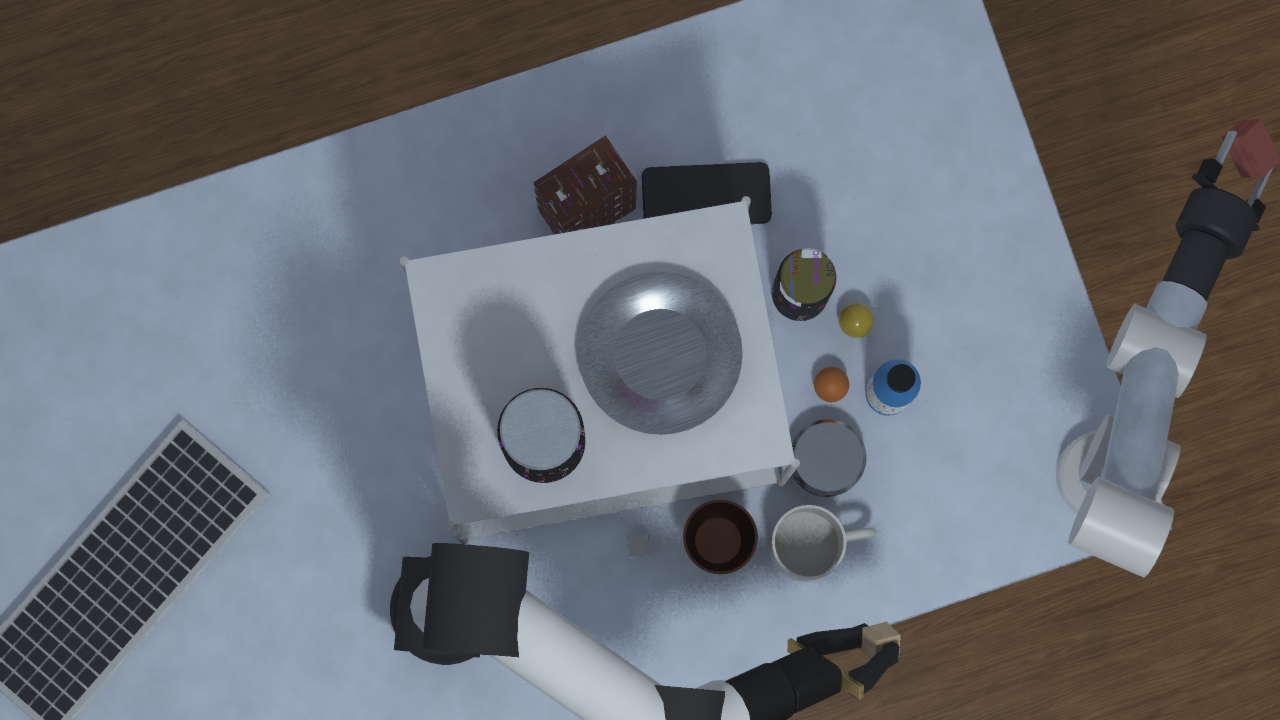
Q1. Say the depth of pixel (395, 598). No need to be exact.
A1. Roughly 3.1 m.

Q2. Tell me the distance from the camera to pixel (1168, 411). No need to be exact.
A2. Roughly 2.9 m.

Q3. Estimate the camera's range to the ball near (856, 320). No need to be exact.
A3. Roughly 3.2 m.

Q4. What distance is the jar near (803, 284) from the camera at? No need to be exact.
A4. Roughly 3.1 m.

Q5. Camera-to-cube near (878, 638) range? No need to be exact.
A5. Roughly 2.9 m.

